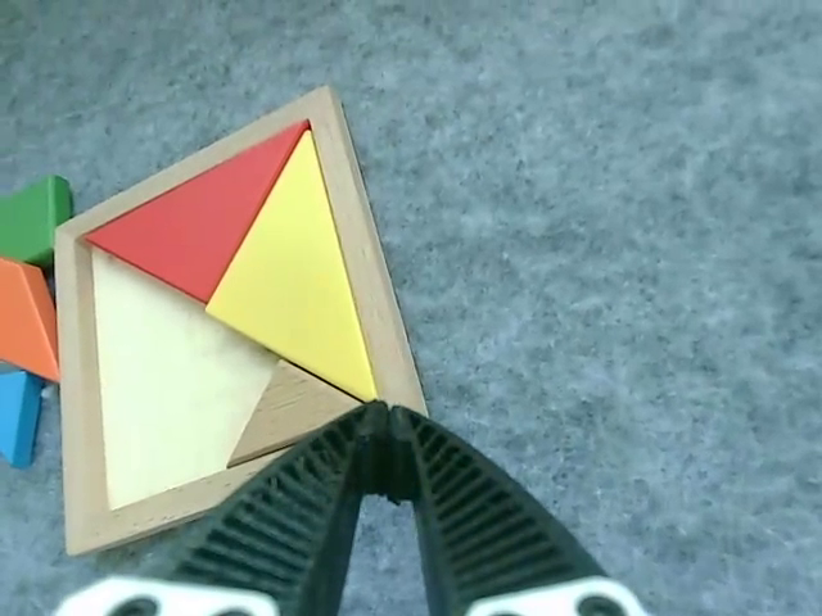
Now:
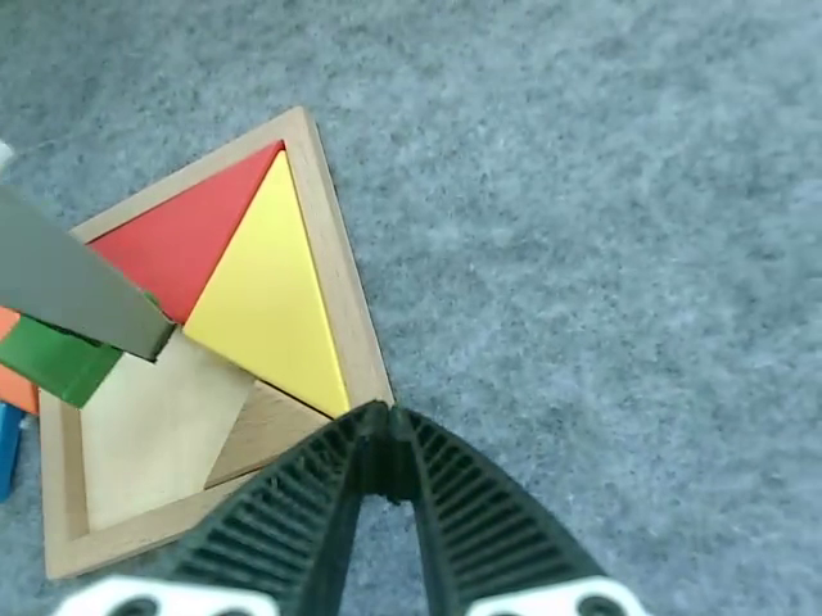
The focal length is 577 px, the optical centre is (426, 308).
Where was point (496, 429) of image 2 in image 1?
[524, 420]
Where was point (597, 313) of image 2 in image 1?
[633, 307]
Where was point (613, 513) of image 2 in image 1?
[641, 510]
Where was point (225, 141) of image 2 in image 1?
[255, 118]
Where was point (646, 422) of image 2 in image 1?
[679, 420]
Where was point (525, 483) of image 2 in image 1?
[552, 476]
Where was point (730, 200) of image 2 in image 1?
[776, 197]
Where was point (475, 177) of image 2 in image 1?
[511, 164]
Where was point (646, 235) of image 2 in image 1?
[687, 230]
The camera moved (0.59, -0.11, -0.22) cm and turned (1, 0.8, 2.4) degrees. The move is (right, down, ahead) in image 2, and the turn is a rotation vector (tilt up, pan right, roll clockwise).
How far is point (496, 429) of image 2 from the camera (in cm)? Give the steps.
Match in image 1: (524, 420)
Lens distortion: small
Without the rotation = (524, 420) rotated by (-1, -0.8, -2.4) degrees = (521, 426)
Shift in x = 521 - 496 = 25 px
Pixels from centre = 521 - 426 = 95 px
Depth = (focal length * move right - pixels from centre * move ahead) / shift = (577 * 0.59 - 95 * (-0.22)) / 25 = (340.43 - (-20.9)) / 25 = 361.33 / 25 = 14.5 cm
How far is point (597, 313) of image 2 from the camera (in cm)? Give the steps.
Match in image 1: (633, 307)
Lens distortion: small
Without the rotation = (633, 307) rotated by (-1, -0.8, -2.4) degrees = (624, 309)
Shift in x = 624 - 597 = 27 px
Pixels from centre = 624 - 426 = 198 px
Depth = (focal length * move right - pixels from centre * move ahead) / shift = (577 * 0.59 - 198 * (-0.22)) / 27 = (340.43 - (-43.56)) / 27 = 383.99 / 27 = 14.2 cm
